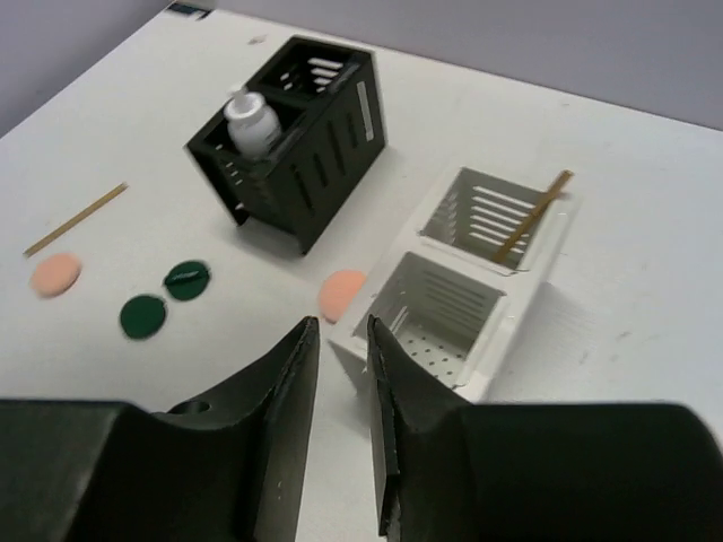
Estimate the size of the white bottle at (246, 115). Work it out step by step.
Actual span ≈ 5.6 cm
Endpoints: (233, 96), (269, 149)
Span in the image = √((269 − 233)² + (149 − 96)²) = 64 px
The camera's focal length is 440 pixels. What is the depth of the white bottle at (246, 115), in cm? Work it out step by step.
Distance = focal length × actual span / span in the image = 440 × 5.6 / 64 = 38.5 cm
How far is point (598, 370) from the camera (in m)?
0.381
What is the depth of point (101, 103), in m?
0.739
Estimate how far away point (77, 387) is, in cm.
46.4
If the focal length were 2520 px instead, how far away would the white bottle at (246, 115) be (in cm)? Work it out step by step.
Distance = focal length × actual span / span in the image = 2520 × 5.6 / 64 = 220.5 cm
